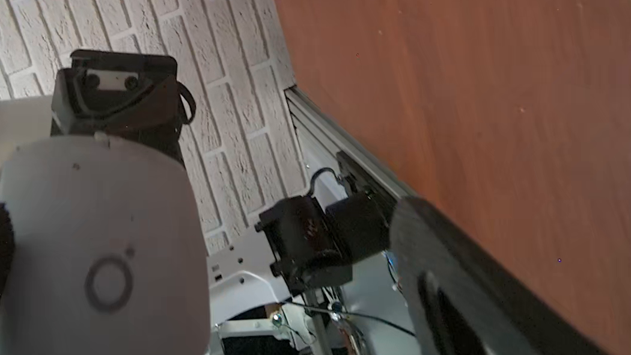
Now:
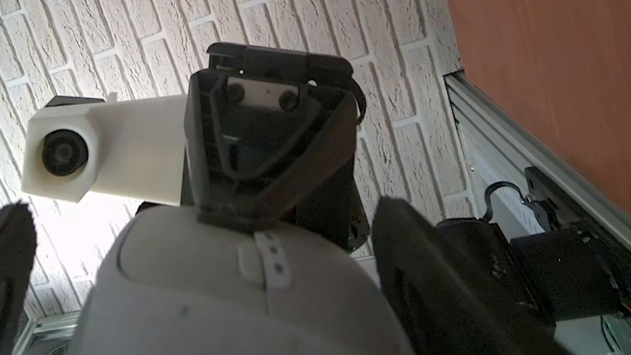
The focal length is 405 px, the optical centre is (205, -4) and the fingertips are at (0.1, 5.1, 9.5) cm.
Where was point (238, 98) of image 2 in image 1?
[95, 84]
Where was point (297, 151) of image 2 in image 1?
[133, 103]
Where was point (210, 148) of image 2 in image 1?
[74, 106]
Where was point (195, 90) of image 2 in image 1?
[62, 80]
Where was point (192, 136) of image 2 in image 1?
[56, 105]
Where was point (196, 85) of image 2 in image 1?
[62, 76]
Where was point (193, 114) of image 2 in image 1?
[58, 92]
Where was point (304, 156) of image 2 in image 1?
[137, 106]
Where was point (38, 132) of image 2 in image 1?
out of view
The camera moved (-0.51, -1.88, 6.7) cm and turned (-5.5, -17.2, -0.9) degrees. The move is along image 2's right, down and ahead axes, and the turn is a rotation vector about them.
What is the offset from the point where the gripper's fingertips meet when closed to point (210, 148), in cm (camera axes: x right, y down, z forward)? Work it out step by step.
In image 1: (74, 106)
Lens distortion: small
Corrected for the turn = (74, 106) rotated by (5.5, 17.2, 0.9) degrees = (200, 60)
Disparity in y = 60 - 148 = -88 px
Pixels from centre = 60 - (-4) = 64 px
Depth = (focal length * move down - pixels from centre * move ahead) / disparity = (405 * (-1.88) - 64 * 6.7) / (-88) = (-761.4 - 428.8) / (-88) = -1190.2 / (-88) = 13.5 cm
Right of the camera ≈ 0.2 cm
Down from the camera ≈ 4.7 cm
Offset = (right, down, depth) - fingertips = (0.2, 4.7, 13.5) - (0.1, 5.1, 9.5) = (0.1, -0.4, 4.0) cm
Is that point where the fingertips would close? no
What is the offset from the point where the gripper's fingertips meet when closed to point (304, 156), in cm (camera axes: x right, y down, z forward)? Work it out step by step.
In image 1: (137, 106)
Lens distortion: small
Corrected for the turn = (137, 106) rotated by (5.5, 17.2, 0.9) degrees = (258, 64)
Disparity in y = 64 - 156 = -92 px
Pixels from centre = 64 - (-4) = 68 px
Depth = (focal length * move down - pixels from centre * move ahead) / disparity = (405 * (-1.88) - 68 * 6.7) / (-92) = (-761.4 - 455.6) / (-92) = -1217 / (-92) = 13.2 cm
Right of the camera ≈ 3.3 cm
Down from the camera ≈ 4.9 cm
Offset = (right, down, depth) - fingertips = (3.3, 4.9, 13.2) - (0.1, 5.1, 9.5) = (3.2, -0.2, 3.7) cm
Is that point where the fingertips would close? no
